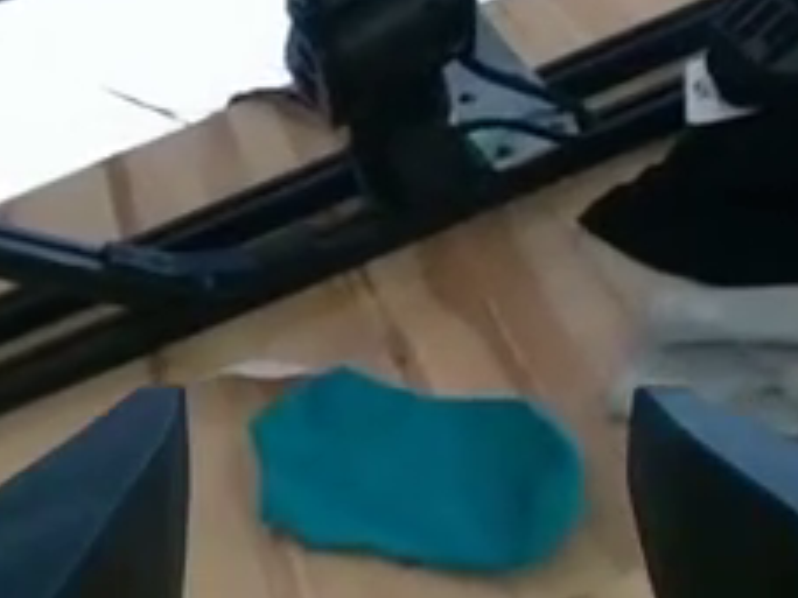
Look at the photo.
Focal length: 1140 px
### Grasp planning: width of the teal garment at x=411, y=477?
approx. 7.6 centimetres

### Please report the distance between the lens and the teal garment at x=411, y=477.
approx. 49.6 centimetres

